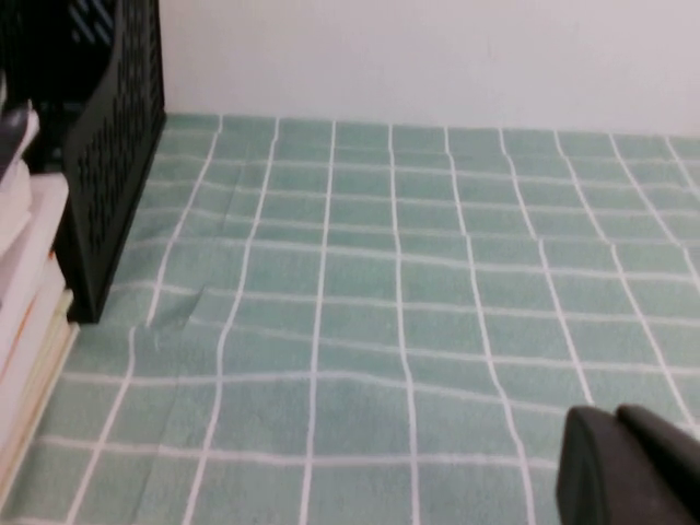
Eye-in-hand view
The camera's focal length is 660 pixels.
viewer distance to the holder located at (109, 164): 14 in
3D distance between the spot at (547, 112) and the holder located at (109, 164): 13 in
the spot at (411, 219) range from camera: 17 in
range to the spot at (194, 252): 15 in
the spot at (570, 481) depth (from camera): 4 in
